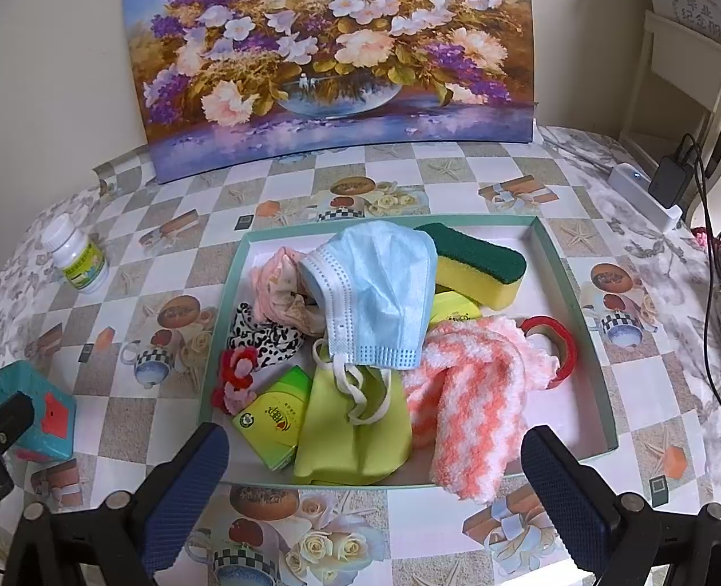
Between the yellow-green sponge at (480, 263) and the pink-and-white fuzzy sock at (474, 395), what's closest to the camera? The pink-and-white fuzzy sock.
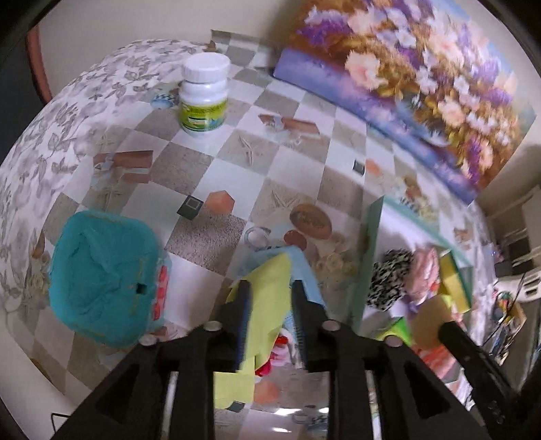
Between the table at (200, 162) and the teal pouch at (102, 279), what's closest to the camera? The teal pouch.
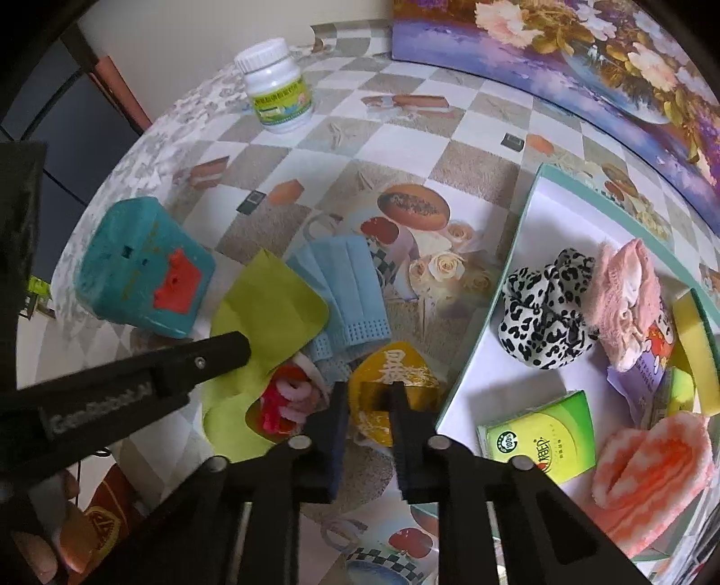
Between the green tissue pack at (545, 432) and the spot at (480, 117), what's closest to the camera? The green tissue pack at (545, 432).
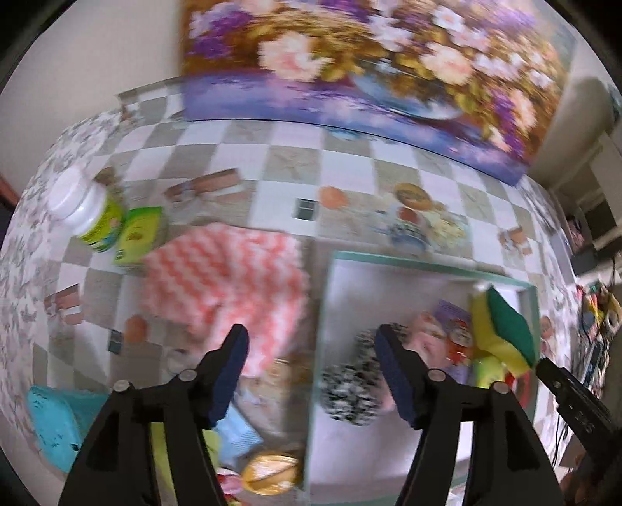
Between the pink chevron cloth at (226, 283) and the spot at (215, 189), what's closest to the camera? The pink chevron cloth at (226, 283).
